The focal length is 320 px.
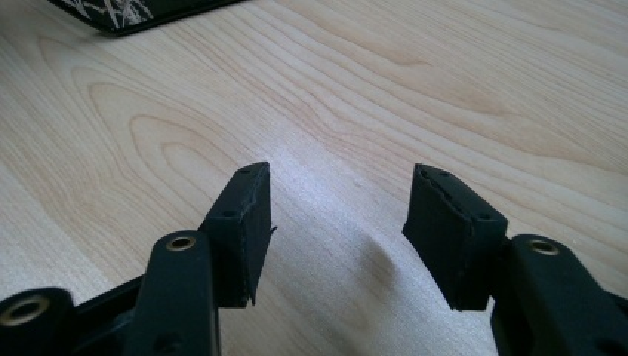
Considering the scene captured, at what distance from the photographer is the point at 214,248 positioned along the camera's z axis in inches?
2.86

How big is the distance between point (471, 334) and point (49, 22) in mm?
243

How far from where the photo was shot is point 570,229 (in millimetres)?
135

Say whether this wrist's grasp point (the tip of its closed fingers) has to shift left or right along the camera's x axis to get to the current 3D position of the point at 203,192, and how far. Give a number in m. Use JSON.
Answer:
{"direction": "left", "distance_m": 0.052}

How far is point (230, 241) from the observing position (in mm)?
72

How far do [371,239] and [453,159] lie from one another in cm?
5.8

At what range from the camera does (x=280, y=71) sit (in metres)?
0.163

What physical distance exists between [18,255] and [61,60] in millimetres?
98

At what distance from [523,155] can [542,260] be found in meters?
0.108

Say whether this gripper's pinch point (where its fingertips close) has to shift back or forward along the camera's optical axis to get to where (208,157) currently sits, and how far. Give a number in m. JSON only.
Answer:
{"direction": "forward", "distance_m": 0.022}

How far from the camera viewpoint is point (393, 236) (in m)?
0.126

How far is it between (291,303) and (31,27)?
0.625 ft

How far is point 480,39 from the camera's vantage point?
0.637 ft

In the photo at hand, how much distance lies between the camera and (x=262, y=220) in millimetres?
92

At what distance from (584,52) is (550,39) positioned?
0.021 m

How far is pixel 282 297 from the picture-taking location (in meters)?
0.110

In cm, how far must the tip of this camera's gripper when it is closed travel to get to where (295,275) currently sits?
3.0

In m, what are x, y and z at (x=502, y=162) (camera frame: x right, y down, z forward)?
(0.089, -0.008, 0.149)

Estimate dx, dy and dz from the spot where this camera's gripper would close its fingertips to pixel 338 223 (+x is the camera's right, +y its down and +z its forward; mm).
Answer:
(1, 9, 13)

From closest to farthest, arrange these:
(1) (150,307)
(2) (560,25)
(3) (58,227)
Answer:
(1) (150,307) < (3) (58,227) < (2) (560,25)

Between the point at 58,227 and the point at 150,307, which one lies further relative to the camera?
the point at 58,227

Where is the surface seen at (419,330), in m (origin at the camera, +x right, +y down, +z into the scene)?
(0.037, 0.052, 0.109)

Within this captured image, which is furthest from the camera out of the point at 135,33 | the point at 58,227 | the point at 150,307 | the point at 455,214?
the point at 135,33

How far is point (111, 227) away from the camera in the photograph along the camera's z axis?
0.378 feet

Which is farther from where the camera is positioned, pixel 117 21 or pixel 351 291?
pixel 117 21

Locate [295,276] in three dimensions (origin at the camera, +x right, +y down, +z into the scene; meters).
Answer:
(-0.006, 0.035, 0.114)

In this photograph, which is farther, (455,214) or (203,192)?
(203,192)
